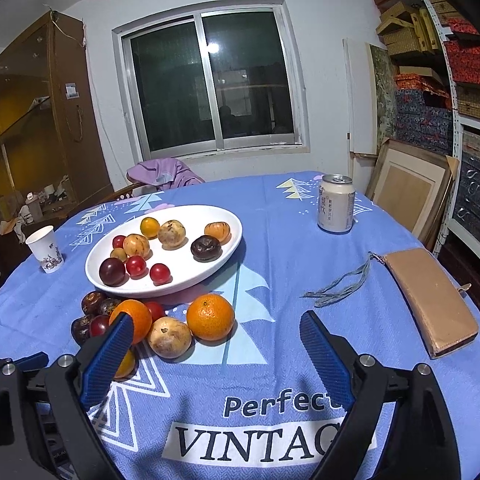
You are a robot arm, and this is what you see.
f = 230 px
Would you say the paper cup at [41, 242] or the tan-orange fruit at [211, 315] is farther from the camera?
The paper cup is further away.
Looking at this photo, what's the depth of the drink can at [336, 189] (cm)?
Depth: 31.2 cm.
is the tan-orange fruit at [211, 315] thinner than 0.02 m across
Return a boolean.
false
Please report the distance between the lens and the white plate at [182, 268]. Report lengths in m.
That's 0.319 m.
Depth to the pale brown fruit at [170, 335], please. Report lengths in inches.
I'd say 7.7 in.
